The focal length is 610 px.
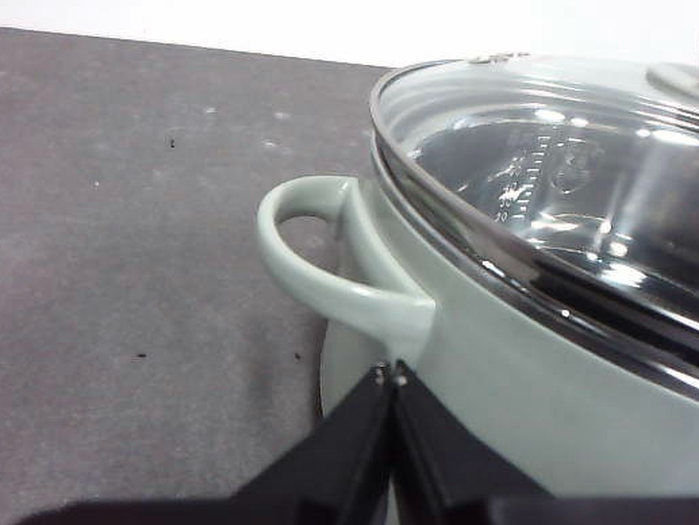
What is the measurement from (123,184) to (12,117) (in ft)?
0.462

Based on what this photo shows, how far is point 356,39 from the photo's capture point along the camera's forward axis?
2.536ft

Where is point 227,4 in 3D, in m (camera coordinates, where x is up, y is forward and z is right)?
(0.299, 0.722, -0.140)

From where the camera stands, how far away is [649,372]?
13.0 centimetres

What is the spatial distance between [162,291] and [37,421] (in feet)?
0.319

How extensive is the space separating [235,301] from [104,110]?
284mm

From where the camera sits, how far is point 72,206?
40.2 centimetres

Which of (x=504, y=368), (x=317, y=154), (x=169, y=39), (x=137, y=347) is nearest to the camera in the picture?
(x=504, y=368)

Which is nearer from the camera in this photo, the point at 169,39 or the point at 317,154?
the point at 317,154

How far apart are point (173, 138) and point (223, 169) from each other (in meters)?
0.064

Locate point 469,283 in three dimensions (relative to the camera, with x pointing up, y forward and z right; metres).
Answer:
(-0.005, 0.152, 0.030)

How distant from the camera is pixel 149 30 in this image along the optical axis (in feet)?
2.366

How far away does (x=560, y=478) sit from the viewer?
148mm

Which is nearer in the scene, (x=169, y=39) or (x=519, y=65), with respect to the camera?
(x=519, y=65)

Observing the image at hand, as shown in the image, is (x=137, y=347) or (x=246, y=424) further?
(x=137, y=347)

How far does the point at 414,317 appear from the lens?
0.525ft

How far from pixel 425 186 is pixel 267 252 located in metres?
0.046

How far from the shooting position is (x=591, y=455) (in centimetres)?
14.2

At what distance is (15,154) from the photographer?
1.475ft

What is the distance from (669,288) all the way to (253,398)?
213 millimetres

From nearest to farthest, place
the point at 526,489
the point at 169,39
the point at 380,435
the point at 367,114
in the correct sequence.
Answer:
the point at 526,489 → the point at 380,435 → the point at 367,114 → the point at 169,39

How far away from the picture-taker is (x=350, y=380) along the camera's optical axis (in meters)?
0.205

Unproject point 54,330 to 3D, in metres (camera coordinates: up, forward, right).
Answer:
(-0.033, 0.307, -0.141)
